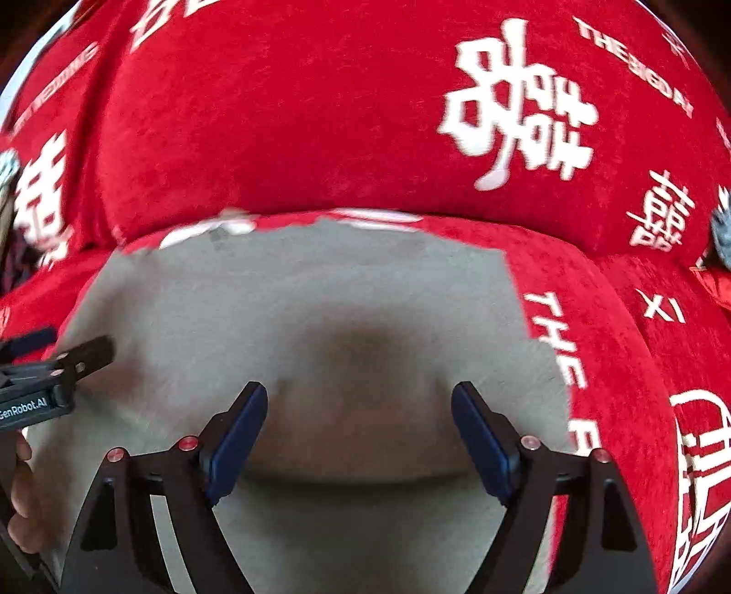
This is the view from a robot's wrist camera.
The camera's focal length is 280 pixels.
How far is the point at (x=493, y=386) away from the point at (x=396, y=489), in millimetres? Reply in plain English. The distance of the point at (x=493, y=386) from the point at (x=396, y=489) is about 81 millimetres.
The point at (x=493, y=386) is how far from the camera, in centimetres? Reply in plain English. From where the picture was taken, the point at (x=493, y=386) is about 14.8 centimetres away.
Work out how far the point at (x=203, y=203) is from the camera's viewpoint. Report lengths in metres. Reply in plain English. The camera sees the point at (x=203, y=203) at a depth of 0.296 metres.
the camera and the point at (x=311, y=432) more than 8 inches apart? No
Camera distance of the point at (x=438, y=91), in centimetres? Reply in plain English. The point at (x=438, y=91) sits 19.3 centimetres from the camera.
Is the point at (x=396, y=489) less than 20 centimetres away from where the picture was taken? Yes
